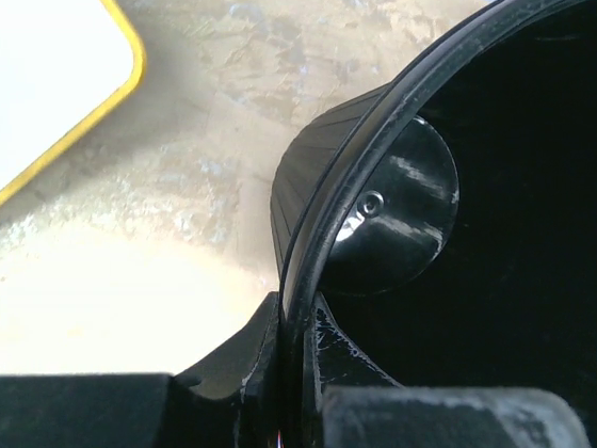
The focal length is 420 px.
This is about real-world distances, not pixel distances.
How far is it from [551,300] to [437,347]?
0.202 feet

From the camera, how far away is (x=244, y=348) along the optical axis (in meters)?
0.093

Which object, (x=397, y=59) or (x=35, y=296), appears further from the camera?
(x=397, y=59)

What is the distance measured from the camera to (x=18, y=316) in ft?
1.085

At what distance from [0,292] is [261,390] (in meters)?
0.335

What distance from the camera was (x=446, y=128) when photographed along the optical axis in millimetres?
248

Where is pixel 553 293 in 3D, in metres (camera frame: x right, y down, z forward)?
(0.129, 0.035, 0.200)

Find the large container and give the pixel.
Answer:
[317, 159]

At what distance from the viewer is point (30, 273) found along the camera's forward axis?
0.333 m

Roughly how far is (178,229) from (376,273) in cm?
18.5

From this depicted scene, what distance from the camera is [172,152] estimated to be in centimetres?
36.4

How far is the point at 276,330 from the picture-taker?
0.352 ft

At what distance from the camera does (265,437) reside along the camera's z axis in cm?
8.8

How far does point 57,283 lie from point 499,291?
32.5 cm

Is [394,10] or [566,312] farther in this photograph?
[394,10]

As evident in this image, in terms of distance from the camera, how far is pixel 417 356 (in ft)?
0.683

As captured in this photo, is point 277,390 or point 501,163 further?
point 501,163

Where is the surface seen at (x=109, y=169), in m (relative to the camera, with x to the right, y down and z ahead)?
(-0.156, -0.045, 0.350)
